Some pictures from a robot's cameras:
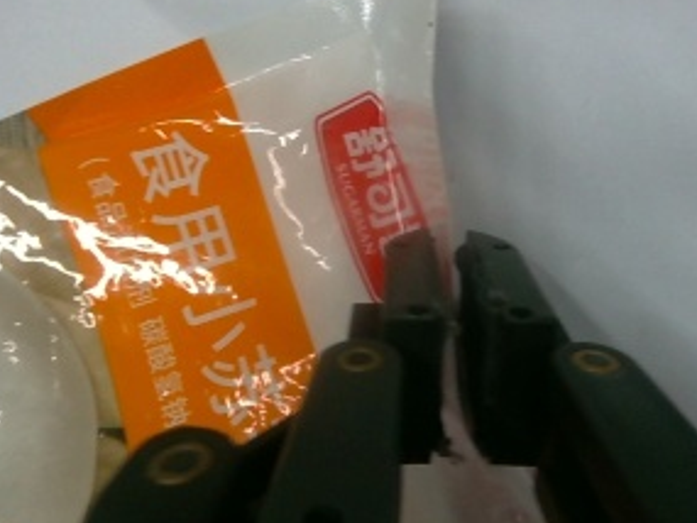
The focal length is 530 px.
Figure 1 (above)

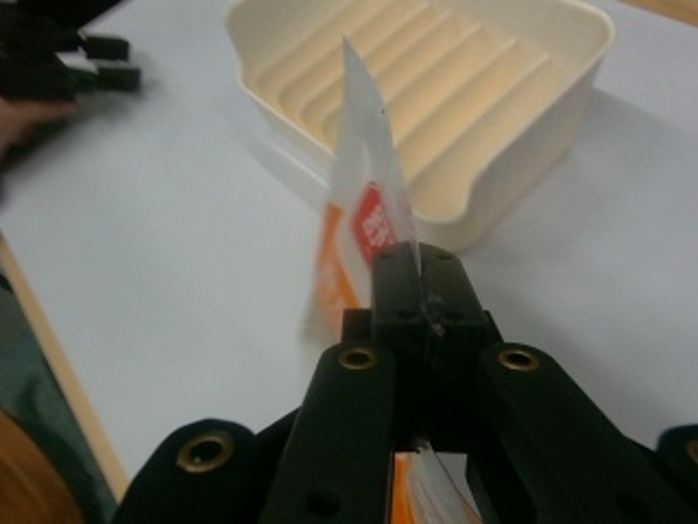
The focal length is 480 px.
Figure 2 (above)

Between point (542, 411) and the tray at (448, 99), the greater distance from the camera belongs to the tray at (448, 99).
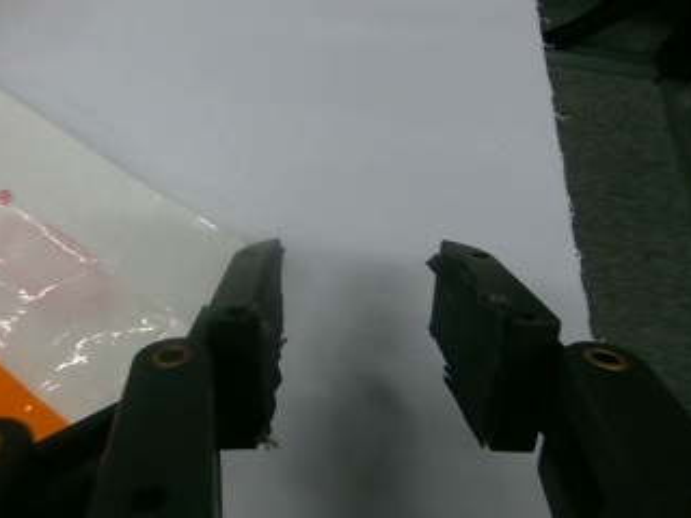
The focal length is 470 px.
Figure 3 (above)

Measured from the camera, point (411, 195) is 16 centimetres away.
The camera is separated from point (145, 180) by 16 centimetres.
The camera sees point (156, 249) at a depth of 14 centimetres.
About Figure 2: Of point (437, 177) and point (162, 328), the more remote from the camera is point (162, 328).
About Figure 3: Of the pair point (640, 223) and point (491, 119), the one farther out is point (640, 223).
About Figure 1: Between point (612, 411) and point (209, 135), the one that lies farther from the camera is point (209, 135).
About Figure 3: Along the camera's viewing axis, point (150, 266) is 14 centimetres out.
